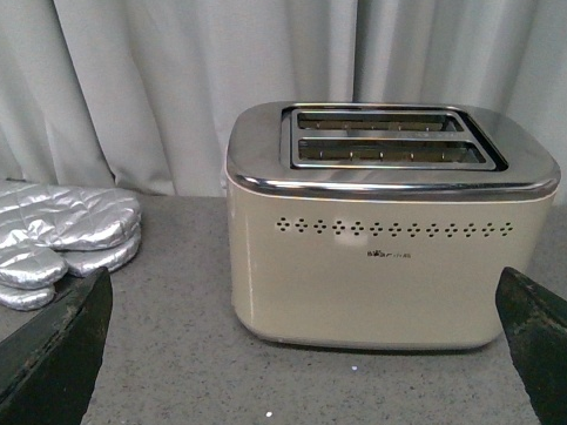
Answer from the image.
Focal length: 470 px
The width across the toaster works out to 23.1 cm.
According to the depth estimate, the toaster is 33.1 cm from the camera.
